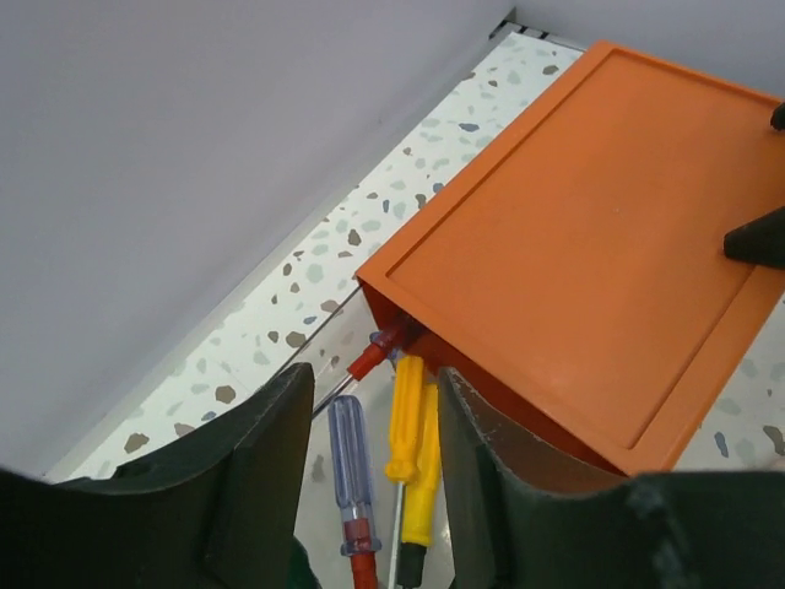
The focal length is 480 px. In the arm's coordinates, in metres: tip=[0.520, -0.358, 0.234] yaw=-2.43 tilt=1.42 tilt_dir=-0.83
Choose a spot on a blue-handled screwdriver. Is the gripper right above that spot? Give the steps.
Blue-handled screwdriver: at (350, 455)
Going straight down, the gripper lands at: (421, 467)
Gap right in the picture: about -0.041 m
Gap up in the picture: about 0.010 m
Picture right, in the arm's axes = (cos(yaw), sin(yaw)) = (cos(-2.43), sin(-2.43)) = (-0.757, -0.653)
Picture up, in the arm's axes = (-sin(yaw), cos(yaw)) = (0.653, -0.757)
Move = gap right * picture right + gap up * picture up = -0.041 * (-0.757, -0.653) + 0.010 * (0.653, -0.757) = (0.038, 0.019) m
New position = tip + move = (0.520, -0.358) + (0.038, 0.019) = (0.558, -0.339) m
Distance to move = sqrt(0.038^2 + 0.019^2) = 0.042 m
Lined up (within 0.02 m)? 0.042 >= 0.02, so no
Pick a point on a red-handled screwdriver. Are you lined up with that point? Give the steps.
Red-handled screwdriver: at (374, 356)
Going straight down, the gripper lands at: (421, 467)
Gap right in the picture: about -0.026 m
Gap up in the picture: about 0.063 m
Picture right, in the arm's axes = (cos(yaw), sin(yaw)) = (cos(-2.43), sin(-2.43)) = (-0.757, -0.653)
Picture up, in the arm's axes = (-sin(yaw), cos(yaw)) = (0.653, -0.757)
Move = gap right * picture right + gap up * picture up = -0.026 * (-0.757, -0.653) + 0.063 * (0.653, -0.757) = (0.061, -0.031) m
New position = tip + move = (0.520, -0.358) + (0.061, -0.031) = (0.581, -0.389) m
Distance to move = sqrt(0.061^2 + (-0.031)^2) = 0.068 m
Lined up (within 0.02 m)? 0.068 >= 0.02, so no
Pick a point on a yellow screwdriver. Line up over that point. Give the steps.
Yellow screwdriver: at (411, 443)
Going straight down, the gripper lands at: (421, 467)
Gap right in the picture: about -0.005 m
Gap up in the picture: about 0.011 m
Picture right, in the arm's axes = (cos(yaw), sin(yaw)) = (cos(-2.43), sin(-2.43)) = (-0.757, -0.653)
Picture up, in the arm's axes = (-sin(yaw), cos(yaw)) = (0.653, -0.757)
Move = gap right * picture right + gap up * picture up = -0.005 * (-0.757, -0.653) + 0.011 * (0.653, -0.757) = (0.011, -0.005) m
New position = tip + move = (0.520, -0.358) + (0.011, -0.005) = (0.531, -0.363) m
Distance to move = sqrt(0.011^2 + (-0.005)^2) = 0.012 m
Lined up before moving (within 0.02 m)? 0.012 < 0.02, so yes
